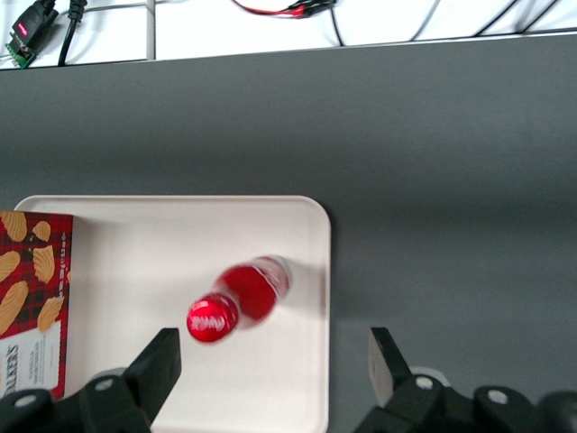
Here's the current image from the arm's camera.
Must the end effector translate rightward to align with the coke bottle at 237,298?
No.

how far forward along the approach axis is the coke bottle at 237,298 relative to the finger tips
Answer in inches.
Around 2.9 inches.

